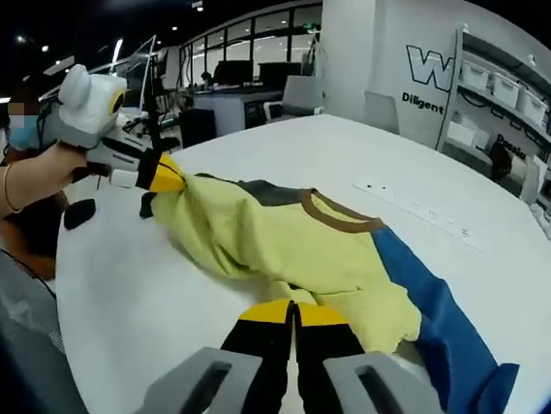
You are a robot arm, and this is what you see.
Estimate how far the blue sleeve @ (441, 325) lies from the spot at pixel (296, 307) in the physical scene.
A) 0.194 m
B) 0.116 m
A) 0.194 m
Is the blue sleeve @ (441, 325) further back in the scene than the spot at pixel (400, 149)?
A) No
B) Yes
A) No
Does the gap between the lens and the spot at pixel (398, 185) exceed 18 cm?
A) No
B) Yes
B) Yes
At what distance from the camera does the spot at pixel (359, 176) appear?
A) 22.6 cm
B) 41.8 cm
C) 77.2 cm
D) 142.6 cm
B) 41.8 cm
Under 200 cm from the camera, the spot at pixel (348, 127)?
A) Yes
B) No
A) Yes
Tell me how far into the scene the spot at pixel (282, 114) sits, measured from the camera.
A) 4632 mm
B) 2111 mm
B) 2111 mm
